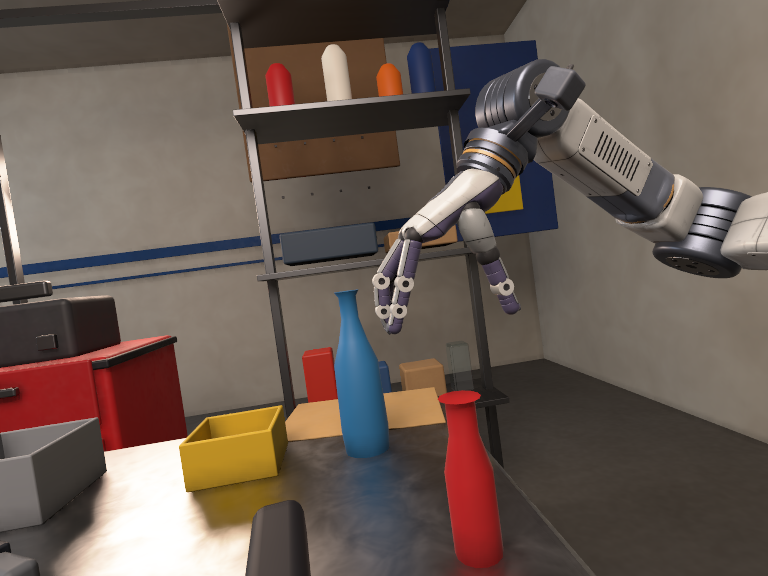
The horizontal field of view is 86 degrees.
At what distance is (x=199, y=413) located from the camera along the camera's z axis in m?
4.199

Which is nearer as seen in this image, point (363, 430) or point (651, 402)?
point (363, 430)

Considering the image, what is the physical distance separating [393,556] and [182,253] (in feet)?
13.922

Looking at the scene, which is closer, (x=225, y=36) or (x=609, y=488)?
(x=609, y=488)

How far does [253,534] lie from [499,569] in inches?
9.71

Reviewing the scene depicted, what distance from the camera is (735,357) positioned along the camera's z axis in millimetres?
2299

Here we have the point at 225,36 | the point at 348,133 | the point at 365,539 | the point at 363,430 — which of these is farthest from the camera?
the point at 225,36

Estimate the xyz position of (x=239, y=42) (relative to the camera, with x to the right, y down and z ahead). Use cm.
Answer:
(-61.2, -104.0, 175.1)

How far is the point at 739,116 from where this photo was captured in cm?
209.5

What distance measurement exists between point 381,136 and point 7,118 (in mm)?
3946

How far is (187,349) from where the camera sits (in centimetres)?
417.5

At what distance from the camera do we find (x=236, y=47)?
1.750 meters

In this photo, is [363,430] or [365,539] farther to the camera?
[363,430]

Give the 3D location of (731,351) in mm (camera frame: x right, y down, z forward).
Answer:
(1949, 356, 2319)

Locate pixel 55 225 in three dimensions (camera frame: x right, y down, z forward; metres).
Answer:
(-3.197, -0.608, 4.023)

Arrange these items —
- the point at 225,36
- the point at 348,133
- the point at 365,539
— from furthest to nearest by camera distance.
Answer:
the point at 225,36
the point at 348,133
the point at 365,539

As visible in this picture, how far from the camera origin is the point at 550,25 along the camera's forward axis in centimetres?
359.6

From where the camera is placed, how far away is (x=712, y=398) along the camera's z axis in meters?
2.485

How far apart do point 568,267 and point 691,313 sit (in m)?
1.350

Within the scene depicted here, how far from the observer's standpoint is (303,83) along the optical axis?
2.436 m

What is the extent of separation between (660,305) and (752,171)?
3.303 ft

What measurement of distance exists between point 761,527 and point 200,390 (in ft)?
13.838

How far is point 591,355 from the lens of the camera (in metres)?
3.671
